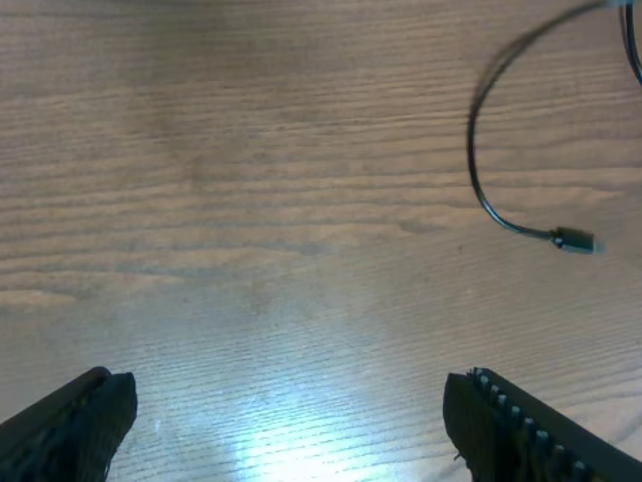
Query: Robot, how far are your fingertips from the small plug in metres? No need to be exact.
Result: 0.36 meters
